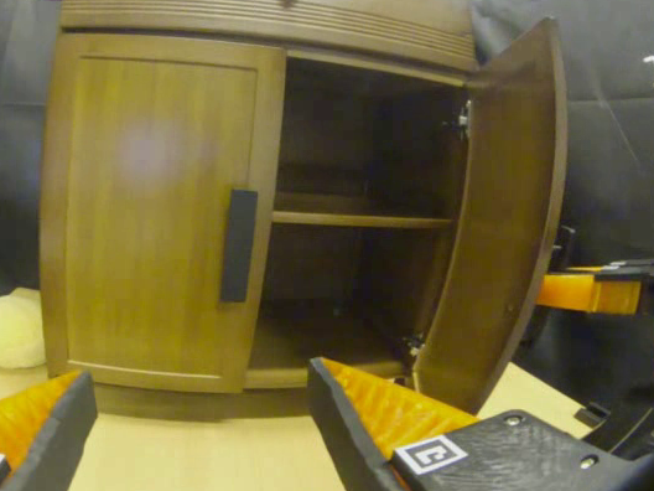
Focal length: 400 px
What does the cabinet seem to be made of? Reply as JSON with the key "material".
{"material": "wood"}
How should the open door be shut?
Push it gently, swinging it on its hinges
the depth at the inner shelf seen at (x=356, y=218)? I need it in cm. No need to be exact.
52
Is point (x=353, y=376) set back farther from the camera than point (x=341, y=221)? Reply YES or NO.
NO.
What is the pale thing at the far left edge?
A rounded, pale yellowish object, possibly a soft toy
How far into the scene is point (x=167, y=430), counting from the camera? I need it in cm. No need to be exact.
56
